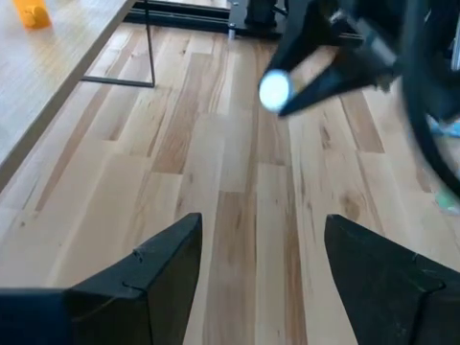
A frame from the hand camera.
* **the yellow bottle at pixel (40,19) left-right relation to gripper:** left
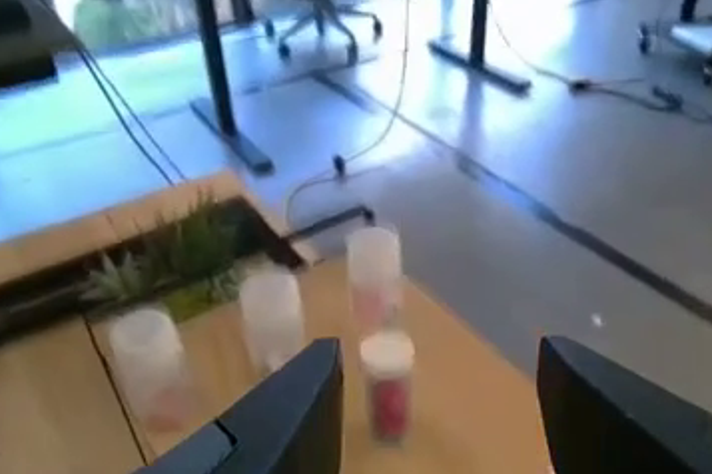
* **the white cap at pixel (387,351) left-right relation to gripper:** left
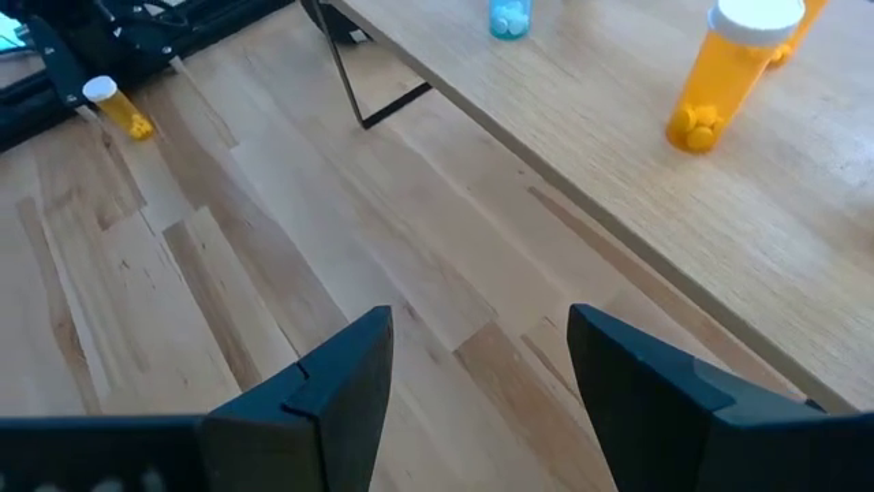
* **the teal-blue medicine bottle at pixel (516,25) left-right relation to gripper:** right
